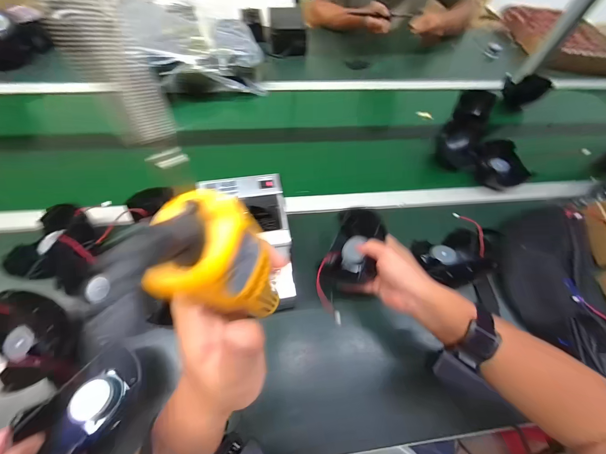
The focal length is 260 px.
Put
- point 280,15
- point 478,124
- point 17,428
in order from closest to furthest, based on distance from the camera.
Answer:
1. point 17,428
2. point 478,124
3. point 280,15

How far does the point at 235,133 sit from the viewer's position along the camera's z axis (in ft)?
3.359

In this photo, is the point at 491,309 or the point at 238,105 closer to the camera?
the point at 491,309

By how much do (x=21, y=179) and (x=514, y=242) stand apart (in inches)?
58.54

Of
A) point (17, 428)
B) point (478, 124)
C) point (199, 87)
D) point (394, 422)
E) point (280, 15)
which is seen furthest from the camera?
point (280, 15)

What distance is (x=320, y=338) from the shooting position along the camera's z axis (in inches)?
20.80

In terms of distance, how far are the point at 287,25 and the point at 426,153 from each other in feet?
2.206

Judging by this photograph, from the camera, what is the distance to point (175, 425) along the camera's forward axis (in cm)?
21.3

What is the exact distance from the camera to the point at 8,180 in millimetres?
910

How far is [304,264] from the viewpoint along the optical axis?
21.69 inches

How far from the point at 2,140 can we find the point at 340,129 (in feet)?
3.692

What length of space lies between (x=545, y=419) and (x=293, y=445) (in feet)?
1.278

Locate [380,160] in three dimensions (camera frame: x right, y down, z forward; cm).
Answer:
(25.8, -22.2, 87.0)

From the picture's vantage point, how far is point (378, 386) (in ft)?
1.532

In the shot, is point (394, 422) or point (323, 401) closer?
point (394, 422)

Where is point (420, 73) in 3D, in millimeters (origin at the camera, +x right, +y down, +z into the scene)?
(460, -598, 1020)

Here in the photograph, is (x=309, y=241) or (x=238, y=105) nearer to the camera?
(x=309, y=241)

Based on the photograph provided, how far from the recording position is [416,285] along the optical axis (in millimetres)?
338

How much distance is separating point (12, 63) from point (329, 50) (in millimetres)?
990

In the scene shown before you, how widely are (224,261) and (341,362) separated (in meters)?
0.494

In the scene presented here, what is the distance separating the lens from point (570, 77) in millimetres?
984

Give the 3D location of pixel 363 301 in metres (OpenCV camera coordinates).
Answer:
(0.112, 0.137, 0.485)

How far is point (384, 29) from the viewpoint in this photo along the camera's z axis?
85.3 centimetres
